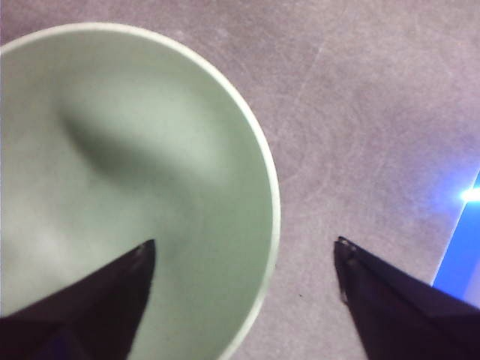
Q1. Should the TCP slide left or right to align with the green bowl located at (132, 145)?
A1. left

Q2. Question for the scene: gripper goes 1.6 inches ahead in its facing direction — is the green bowl located at (132, 145) still beyond it? Reply YES or NO.
A2. YES.

